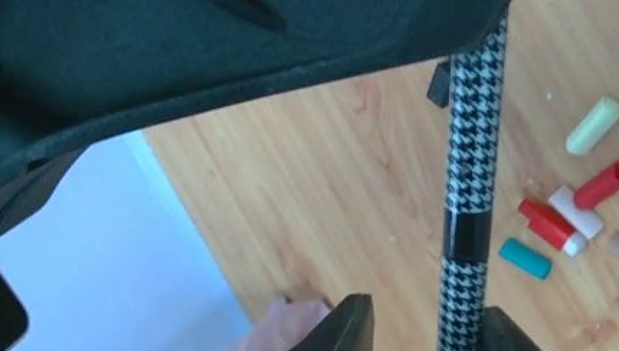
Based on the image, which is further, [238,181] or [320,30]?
[238,181]

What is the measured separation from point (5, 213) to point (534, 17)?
0.25 m

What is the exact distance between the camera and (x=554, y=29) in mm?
289

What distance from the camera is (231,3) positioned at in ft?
0.34

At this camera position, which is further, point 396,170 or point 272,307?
point 272,307

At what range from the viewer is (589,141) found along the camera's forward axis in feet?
0.93

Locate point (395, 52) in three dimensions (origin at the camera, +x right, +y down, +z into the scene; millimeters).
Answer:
(14, -20, 101)

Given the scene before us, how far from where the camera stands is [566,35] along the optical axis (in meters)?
0.28

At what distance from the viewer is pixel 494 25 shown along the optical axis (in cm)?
9.7

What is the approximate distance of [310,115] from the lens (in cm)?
46.6

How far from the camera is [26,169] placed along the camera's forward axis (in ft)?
0.36

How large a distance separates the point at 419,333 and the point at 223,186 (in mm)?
246

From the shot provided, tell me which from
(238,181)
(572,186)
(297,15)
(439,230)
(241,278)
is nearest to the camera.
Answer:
(297,15)

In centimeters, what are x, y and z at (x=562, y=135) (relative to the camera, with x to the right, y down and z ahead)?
(12.9, -2.1, 30.5)

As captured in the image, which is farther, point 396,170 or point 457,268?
point 396,170

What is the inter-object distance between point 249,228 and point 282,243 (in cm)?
5.0

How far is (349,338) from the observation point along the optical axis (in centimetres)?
11.0

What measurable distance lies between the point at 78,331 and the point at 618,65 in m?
0.57

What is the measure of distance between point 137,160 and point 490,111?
2.164ft

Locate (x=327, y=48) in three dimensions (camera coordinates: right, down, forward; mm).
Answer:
(3, -20, 103)

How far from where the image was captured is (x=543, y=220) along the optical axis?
31.8 centimetres

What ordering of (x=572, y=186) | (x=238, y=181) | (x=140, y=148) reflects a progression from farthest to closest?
(x=140, y=148)
(x=238, y=181)
(x=572, y=186)

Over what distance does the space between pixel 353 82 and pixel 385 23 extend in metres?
0.32
